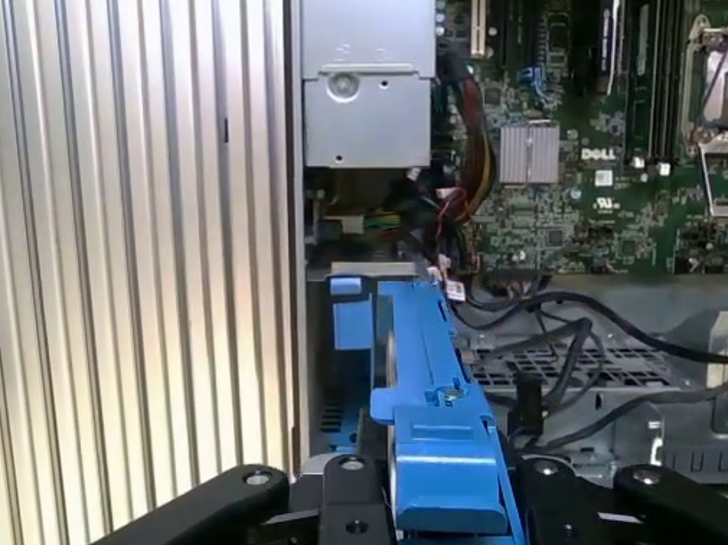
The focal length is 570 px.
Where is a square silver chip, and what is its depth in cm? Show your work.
Position in the image: (529, 146)
Edges: (529, 124), (529, 183)
Span in pixels = 183 - 124 = 59 px
Physical span ≈ 4.5 cm
Distance = focal length * physical span / span in pixels = 570 * 4.5 / 59 = 43.5 cm
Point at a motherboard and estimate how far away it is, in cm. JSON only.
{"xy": [647, 43], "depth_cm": 42.7}
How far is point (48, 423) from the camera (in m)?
0.504
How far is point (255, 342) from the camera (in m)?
0.495
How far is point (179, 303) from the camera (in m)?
0.488
